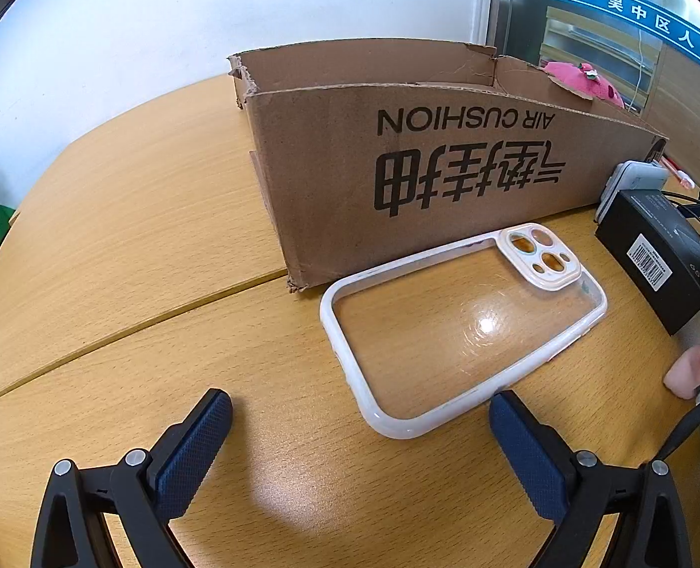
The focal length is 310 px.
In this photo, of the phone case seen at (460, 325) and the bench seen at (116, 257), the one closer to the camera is the phone case.
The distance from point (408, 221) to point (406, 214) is 0.4 centimeters.
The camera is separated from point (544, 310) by 12.9 centimeters.
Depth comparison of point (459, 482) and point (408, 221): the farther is point (408, 221).
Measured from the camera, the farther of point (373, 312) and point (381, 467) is point (373, 312).
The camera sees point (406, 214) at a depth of 13.1 centimeters.
